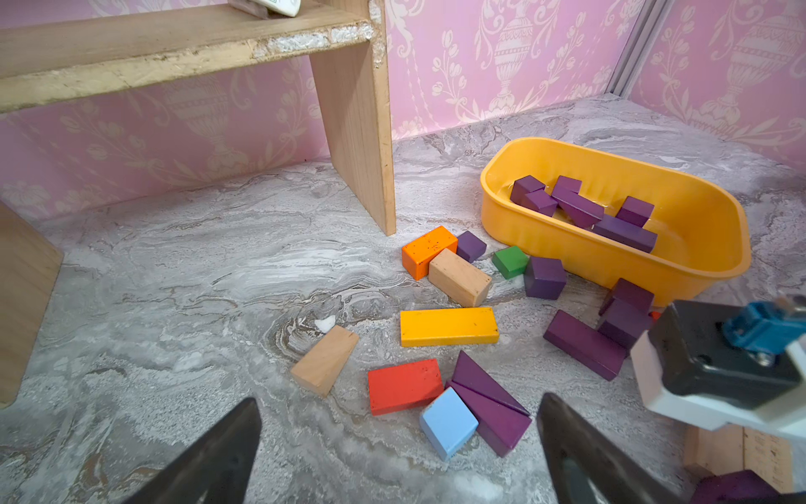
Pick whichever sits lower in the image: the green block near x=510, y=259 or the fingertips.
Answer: the fingertips
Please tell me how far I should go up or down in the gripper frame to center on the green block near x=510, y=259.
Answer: down by 6.7 centimetres
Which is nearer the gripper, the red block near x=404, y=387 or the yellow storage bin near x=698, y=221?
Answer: the red block
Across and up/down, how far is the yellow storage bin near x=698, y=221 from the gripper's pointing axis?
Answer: right by 34.0 centimetres and down by 3.3 centimetres
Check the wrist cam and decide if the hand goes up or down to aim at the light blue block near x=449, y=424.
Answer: down
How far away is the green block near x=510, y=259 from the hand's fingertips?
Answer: ~25.7 centimetres
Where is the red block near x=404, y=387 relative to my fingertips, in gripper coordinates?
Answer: right by 0.4 centimetres, down by 11.2 centimetres and forward by 9.6 centimetres
